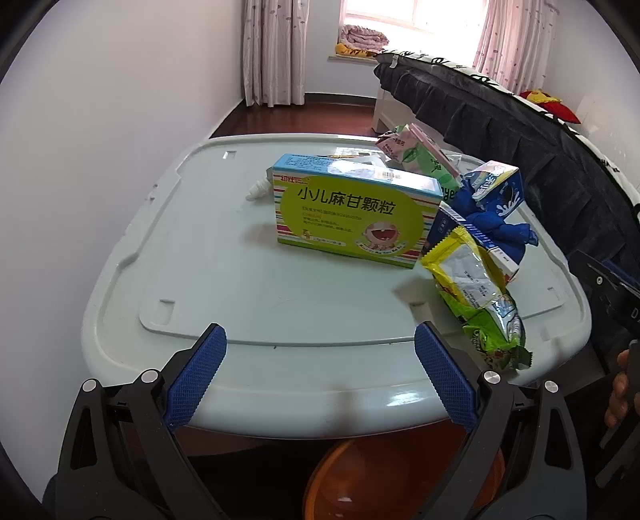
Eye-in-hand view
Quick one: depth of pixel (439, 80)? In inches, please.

24.6 inches

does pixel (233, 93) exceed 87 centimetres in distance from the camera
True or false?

true

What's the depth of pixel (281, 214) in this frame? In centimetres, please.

21.7 centimetres

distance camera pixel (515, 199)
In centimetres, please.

22.9 centimetres

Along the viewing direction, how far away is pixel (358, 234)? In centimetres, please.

21.5 centimetres

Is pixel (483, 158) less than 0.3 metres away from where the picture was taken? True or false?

false

